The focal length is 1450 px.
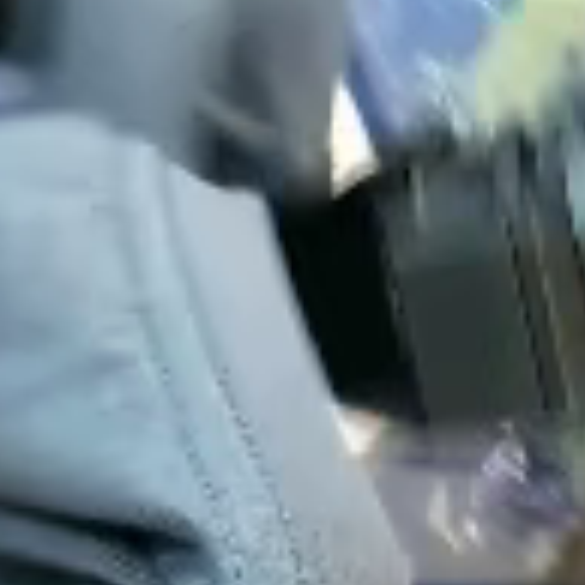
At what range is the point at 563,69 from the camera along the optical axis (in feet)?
1.723

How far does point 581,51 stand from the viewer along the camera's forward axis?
1.745 feet

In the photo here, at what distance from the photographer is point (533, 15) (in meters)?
0.518

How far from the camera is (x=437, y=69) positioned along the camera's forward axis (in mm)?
488

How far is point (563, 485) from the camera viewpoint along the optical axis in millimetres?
503

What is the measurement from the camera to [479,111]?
497 millimetres
